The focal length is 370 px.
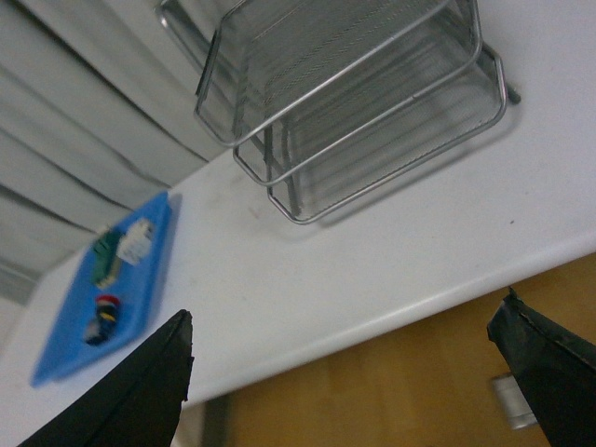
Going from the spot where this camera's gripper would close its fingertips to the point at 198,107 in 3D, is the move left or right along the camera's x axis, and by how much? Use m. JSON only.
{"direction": "left", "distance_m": 0.111}

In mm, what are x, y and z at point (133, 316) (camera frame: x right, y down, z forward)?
(-247, 132, 553)

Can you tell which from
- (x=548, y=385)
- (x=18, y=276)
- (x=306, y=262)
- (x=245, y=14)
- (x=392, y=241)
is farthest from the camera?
(x=18, y=276)

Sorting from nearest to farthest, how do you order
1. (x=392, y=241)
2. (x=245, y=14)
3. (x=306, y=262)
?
(x=392, y=241)
(x=306, y=262)
(x=245, y=14)

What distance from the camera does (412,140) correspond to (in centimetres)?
44.1

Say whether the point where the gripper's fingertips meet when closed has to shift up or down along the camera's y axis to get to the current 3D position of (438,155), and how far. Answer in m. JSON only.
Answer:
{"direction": "up", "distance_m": 0.101}

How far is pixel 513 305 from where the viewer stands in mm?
92

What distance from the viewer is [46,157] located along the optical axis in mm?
693

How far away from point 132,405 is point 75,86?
0.67m

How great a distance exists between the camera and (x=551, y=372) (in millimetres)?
79

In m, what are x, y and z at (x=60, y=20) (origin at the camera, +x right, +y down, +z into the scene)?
(-0.340, -0.297, 0.526)

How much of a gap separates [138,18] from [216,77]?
0.635ft

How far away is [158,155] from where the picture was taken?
71.1cm

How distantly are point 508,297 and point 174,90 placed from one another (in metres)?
0.63

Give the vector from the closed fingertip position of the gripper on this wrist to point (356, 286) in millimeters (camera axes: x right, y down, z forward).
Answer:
(51, 37, 281)

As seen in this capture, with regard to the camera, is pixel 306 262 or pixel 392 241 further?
pixel 306 262

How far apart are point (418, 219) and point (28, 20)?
23.58 inches

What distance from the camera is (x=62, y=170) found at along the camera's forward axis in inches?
28.38

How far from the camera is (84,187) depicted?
30.00 inches

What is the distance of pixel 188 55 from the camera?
1.676 ft

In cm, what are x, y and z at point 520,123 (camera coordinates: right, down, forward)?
(22.2, -10.5, 36.8)

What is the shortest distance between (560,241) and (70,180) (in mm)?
808

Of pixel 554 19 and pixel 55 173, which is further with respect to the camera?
pixel 55 173

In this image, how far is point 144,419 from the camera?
0.07 metres

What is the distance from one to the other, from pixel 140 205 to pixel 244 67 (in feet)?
1.41

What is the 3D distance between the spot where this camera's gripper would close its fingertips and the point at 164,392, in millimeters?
44

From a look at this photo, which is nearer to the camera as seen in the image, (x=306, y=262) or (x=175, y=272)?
(x=306, y=262)
